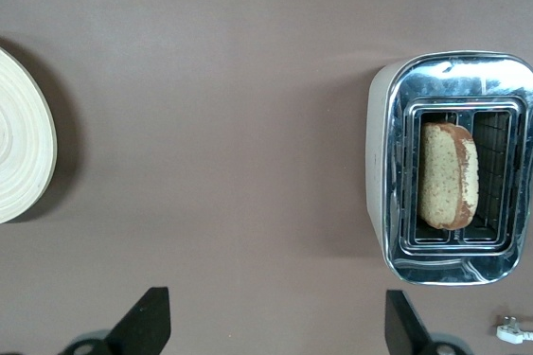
> Fingertips to the bread: how far?
A) 11.3 cm B) 23.6 cm
B) 23.6 cm
> Fingertips to the toaster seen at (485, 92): how far?
A) 49.0 cm B) 17.3 cm C) 29.1 cm
C) 29.1 cm
